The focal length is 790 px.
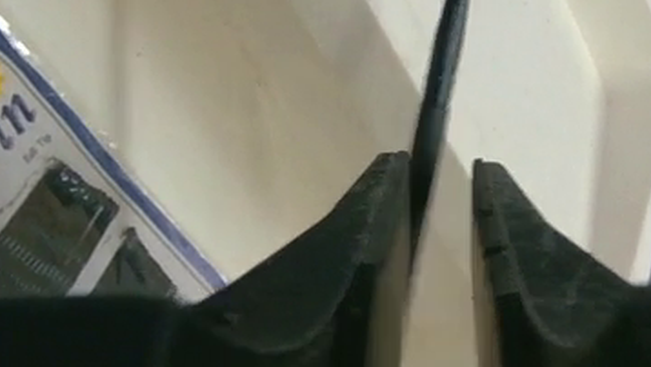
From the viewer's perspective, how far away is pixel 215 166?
258 millimetres

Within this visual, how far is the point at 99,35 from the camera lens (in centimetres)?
23.2

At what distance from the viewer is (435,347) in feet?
0.898

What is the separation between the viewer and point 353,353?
0.084 meters

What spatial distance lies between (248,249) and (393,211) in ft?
0.452

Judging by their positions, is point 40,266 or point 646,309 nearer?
point 646,309

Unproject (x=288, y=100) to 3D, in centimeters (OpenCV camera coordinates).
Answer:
(-1.2, -2.9, 27.3)

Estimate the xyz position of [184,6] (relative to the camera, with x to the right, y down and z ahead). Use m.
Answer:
(-0.044, -0.057, 0.255)

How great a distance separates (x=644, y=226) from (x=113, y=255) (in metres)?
0.201

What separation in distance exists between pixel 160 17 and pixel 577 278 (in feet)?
0.627

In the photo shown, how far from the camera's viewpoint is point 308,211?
0.939 ft

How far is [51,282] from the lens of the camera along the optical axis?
0.676 ft

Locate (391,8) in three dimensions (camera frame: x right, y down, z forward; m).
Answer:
(0.017, -0.045, 0.197)

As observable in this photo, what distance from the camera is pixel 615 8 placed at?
1.163 feet

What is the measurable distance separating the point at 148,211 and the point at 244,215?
0.127 feet

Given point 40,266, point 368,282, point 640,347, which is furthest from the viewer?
point 40,266

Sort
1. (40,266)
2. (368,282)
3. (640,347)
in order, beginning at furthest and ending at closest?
(40,266)
(368,282)
(640,347)

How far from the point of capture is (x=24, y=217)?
204 millimetres

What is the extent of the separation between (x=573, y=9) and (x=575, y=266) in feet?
0.979

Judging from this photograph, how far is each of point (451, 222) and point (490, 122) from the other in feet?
0.173

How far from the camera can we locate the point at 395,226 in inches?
5.08

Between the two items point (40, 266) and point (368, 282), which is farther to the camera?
point (40, 266)
